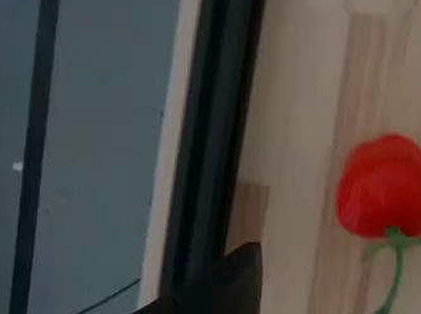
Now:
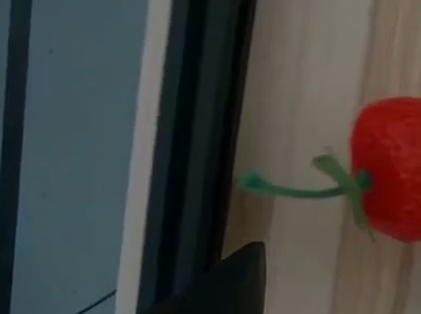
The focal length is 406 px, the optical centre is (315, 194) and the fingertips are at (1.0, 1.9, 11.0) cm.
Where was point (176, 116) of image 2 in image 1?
[196, 119]
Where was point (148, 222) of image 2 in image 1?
[169, 217]
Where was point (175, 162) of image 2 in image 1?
[194, 166]
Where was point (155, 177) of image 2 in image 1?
[179, 178]
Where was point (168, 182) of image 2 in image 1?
[188, 182]
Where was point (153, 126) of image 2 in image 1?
[178, 124]
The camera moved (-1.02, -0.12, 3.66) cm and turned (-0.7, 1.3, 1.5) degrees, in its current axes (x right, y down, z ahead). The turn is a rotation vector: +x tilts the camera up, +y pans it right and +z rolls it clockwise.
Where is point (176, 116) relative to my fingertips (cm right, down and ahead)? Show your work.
Same point in image 1: (196, 119)
Lens distortion: small
Corrected for the turn = (196, 119) rotated by (0.7, -1.3, -1.5) degrees = (184, 117)
Parallax in x = 184 - 176 = 8 px, too small to triangulate
Depth by eye: about 12.9 cm
Right of the camera = (x - centre x) * depth / focal length = (176 - 315) * 12.9 / 406 = -4.4 cm
Down from the camera = (y - centre y) * depth / focal length = (116 - 194) * 12.9 / 406 = -2.5 cm
Offset = (right, down, depth) - fingertips = (-4.4, -2.5, 12.9) - (1.0, 1.9, 11.0) = (-5.4, -4.4, 1.9) cm
Between the fingers? no
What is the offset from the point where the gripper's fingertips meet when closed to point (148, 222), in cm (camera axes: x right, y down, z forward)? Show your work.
Same point in image 1: (169, 217)
Lens distortion: small
Corrected for the turn = (169, 217) rotated by (0.7, -1.3, -1.5) degrees = (159, 216)
Parallax in x = 159 - 148 = 11 px
Pixels from centre = 159 - 315 = -156 px
Depth = (focal length * move right - pixels from centre * move ahead) / parallax = (406 * (-1.02) - (-156) * 3.66) / 11 = (-414.12 - (-570.96)) / 11 = 156.84 / 11 = 14.3 cm
Right of the camera = (x - centre x) * depth / focal length = (148 - 315) * 14.3 / 406 = -5.9 cm
Down from the camera = (y - centre y) * depth / focal length = (222 - 194) * 14.3 / 406 = 1.0 cm
Offset = (right, down, depth) - fingertips = (-5.9, 1.0, 14.3) - (1.0, 1.9, 11.0) = (-6.9, -0.9, 3.3) cm
Between the fingers? no
